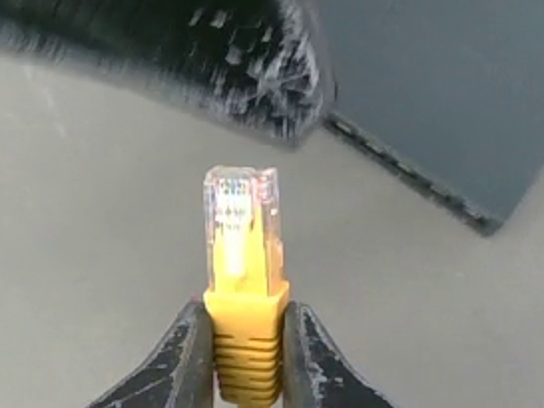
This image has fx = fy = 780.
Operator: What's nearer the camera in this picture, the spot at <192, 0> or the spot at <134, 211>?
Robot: the spot at <192, 0>
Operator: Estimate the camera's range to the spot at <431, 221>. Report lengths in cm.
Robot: 32.6 cm
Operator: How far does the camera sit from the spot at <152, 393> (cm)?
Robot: 9.7 cm
